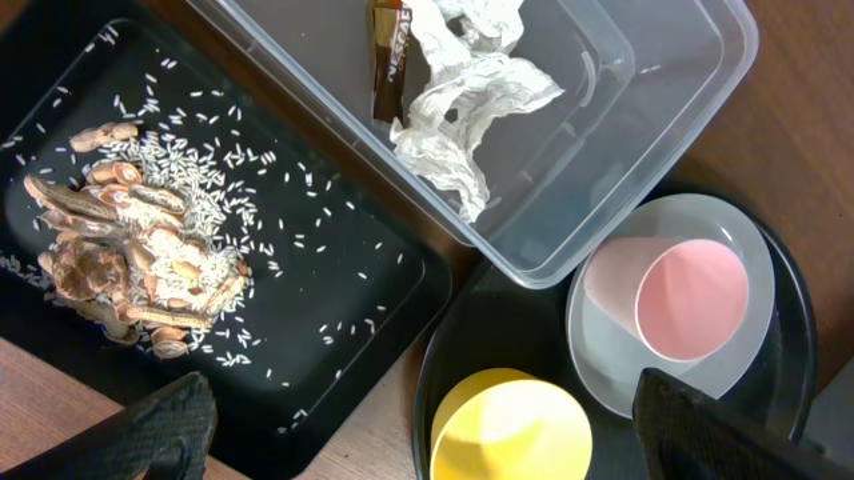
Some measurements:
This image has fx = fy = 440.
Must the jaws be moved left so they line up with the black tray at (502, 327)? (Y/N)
N

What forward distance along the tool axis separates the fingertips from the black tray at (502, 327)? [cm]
20.1 cm

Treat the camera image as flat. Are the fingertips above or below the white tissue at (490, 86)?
Below

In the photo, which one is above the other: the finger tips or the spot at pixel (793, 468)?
The finger tips

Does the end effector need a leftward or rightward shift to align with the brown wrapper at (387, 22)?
Left

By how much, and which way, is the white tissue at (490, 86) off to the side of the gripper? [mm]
Right 41 mm

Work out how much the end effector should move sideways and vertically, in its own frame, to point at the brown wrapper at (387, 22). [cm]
Left 2.4 cm, up 7.7 cm

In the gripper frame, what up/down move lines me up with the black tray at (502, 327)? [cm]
Down 13.4 cm

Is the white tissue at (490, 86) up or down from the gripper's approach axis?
Up

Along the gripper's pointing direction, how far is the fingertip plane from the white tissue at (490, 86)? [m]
0.235 m

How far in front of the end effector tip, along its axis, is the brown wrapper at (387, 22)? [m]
0.211 m

